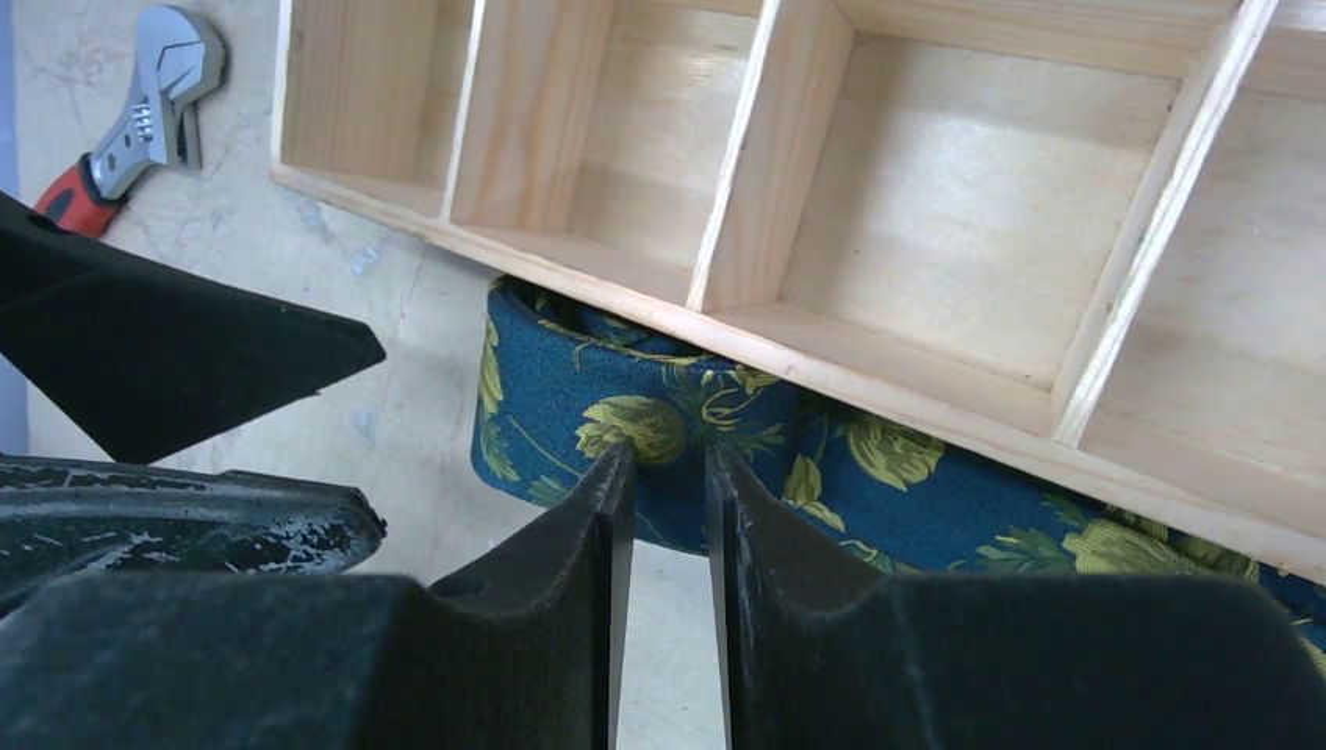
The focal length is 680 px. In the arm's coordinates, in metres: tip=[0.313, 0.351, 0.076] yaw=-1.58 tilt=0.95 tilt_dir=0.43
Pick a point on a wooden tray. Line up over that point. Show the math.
Wooden tray: at (959, 203)
Going straight down, the gripper lands at: (669, 455)
Offset right in the image ≈ 0.050 m
Offset up in the image ≈ 0.058 m
Image right, in the arm's axes = (cos(yaw), sin(yaw)) = (cos(-1.58), sin(-1.58)) = (-0.009, -1.000)
Image up, in the arm's axes = (-sin(yaw), cos(yaw)) = (1.000, -0.009)
Move = offset right × image right + offset up × image up = 0.050 × (-0.009, -1.000) + 0.058 × (1.000, -0.009) = (0.058, -0.051) m
Target = tip + move = (0.313, 0.351) + (0.058, -0.051) = (0.371, 0.300) m
Length of the move = √(0.058² + (-0.051)²) = 0.077 m
Lined up already (within 0.02 m)? 0.077 ≥ 0.02, so no
